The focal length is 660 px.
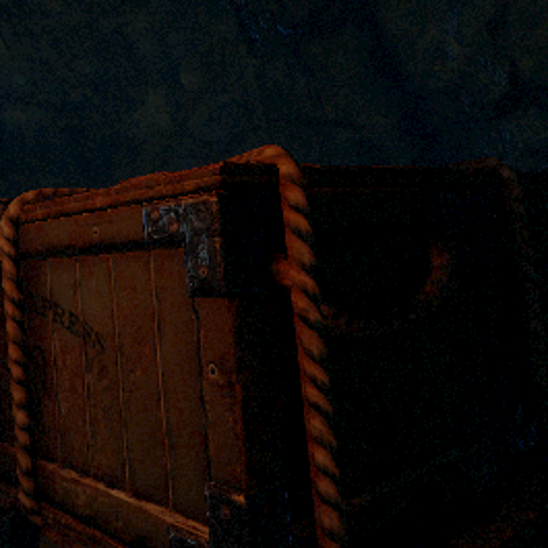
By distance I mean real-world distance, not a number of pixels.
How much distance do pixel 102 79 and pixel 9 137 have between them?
1361 mm

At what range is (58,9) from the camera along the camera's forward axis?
19.9 ft

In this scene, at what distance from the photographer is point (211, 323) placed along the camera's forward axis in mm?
1362

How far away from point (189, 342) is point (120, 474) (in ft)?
1.48

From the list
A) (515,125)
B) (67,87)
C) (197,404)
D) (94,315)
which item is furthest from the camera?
(67,87)

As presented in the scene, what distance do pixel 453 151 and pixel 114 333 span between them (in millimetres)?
4948

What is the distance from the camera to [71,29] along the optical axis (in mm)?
6228

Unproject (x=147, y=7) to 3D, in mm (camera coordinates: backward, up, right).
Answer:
(-6267, 2685, -1263)

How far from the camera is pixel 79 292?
1733mm

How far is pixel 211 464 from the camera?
1.40 meters

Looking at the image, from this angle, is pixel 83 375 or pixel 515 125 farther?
pixel 515 125

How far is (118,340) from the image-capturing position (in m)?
1.63

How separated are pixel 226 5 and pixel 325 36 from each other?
3.57ft

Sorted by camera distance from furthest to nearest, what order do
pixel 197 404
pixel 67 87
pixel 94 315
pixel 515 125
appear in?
pixel 67 87 > pixel 515 125 > pixel 94 315 > pixel 197 404

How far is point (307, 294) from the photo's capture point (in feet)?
4.63

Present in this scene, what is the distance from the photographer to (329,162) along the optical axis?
6.24 meters

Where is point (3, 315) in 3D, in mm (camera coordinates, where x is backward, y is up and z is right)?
(-2059, -138, -881)

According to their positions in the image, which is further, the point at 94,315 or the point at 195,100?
the point at 195,100

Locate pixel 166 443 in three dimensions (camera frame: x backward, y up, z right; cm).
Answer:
(-153, -37, -25)

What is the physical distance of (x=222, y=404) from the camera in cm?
137

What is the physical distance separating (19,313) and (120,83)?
5400mm

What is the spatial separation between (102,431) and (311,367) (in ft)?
2.05

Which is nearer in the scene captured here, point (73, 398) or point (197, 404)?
point (197, 404)
